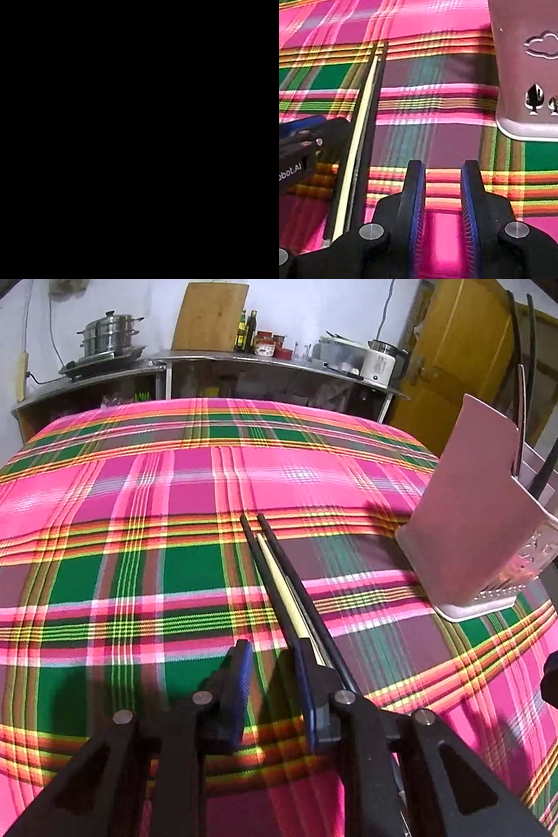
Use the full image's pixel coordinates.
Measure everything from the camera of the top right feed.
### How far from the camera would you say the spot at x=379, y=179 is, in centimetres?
22 centimetres

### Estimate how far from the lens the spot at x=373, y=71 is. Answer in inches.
11 inches

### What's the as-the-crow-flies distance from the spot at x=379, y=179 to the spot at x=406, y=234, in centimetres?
13 centimetres

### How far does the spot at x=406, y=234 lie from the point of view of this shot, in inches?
3 inches

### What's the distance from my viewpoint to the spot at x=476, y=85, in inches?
10 inches

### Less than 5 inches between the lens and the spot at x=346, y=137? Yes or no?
No

